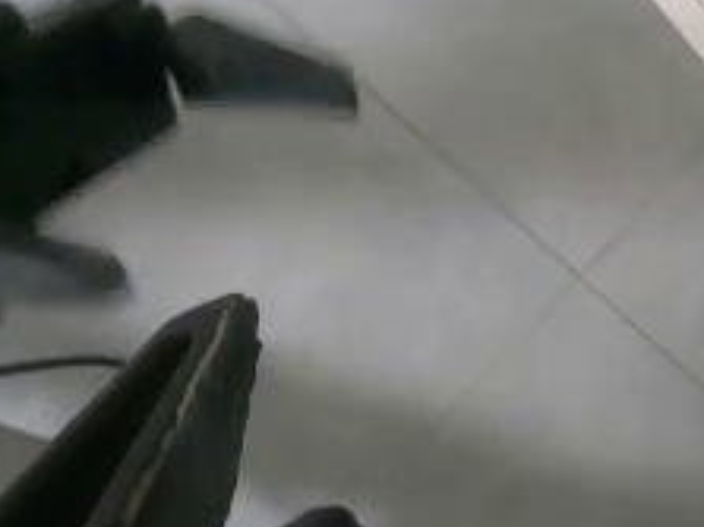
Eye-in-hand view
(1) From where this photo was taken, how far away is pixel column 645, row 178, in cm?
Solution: About 62 cm
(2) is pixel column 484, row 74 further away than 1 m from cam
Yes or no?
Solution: No
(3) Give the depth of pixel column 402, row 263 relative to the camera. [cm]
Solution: About 63 cm
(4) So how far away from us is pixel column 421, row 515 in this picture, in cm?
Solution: About 73 cm
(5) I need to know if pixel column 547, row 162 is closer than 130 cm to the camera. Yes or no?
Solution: Yes
